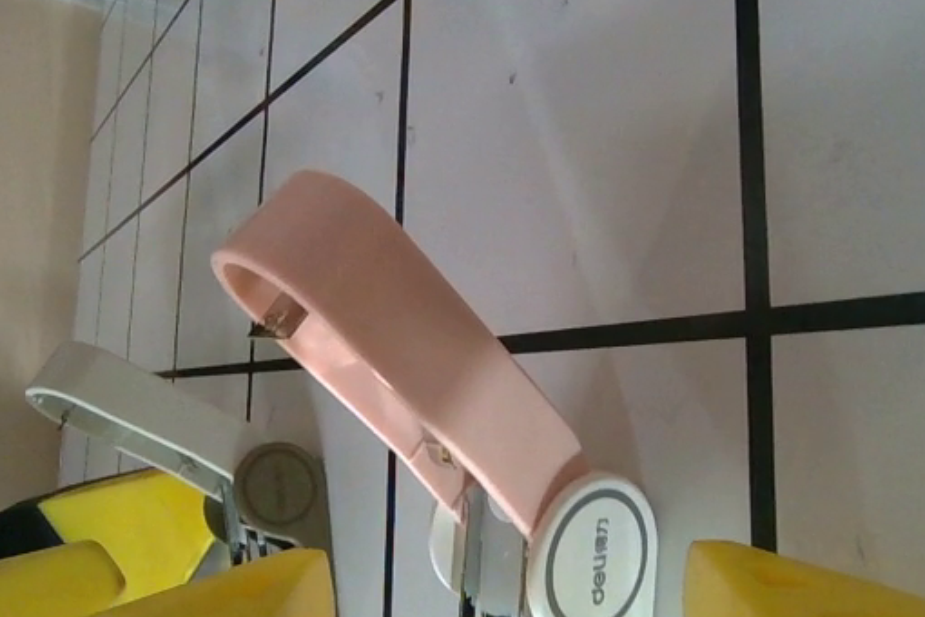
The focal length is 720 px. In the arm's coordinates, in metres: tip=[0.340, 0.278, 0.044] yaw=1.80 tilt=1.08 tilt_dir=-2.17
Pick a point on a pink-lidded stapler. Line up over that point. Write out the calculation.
Pink-lidded stapler: pixel (399, 356)
Where the gripper would land: (568, 575)
Error right in the image ≈ 0.001 m
Error up in the image ≈ 0.028 m
Image right, in the arm's axes = (cos(yaw), sin(yaw)) = (cos(1.80), sin(1.80)) = (-0.227, 0.974)
Image up, in the arm's axes = (-sin(yaw), cos(yaw)) = (-0.974, -0.227)
Move = error right × image right + error up × image up = 0.001 × (-0.227, 0.974) + 0.028 × (-0.974, -0.227) = (-0.027, -0.005) m
New position = tip + move = (0.340, 0.278) + (-0.027, -0.005) = (0.313, 0.273) m
Length of the move = √((-0.027)² + (-0.005)²) = 0.027 m
Lined up before moving (within 0.02 m)? 0.027 ≥ 0.02, so no
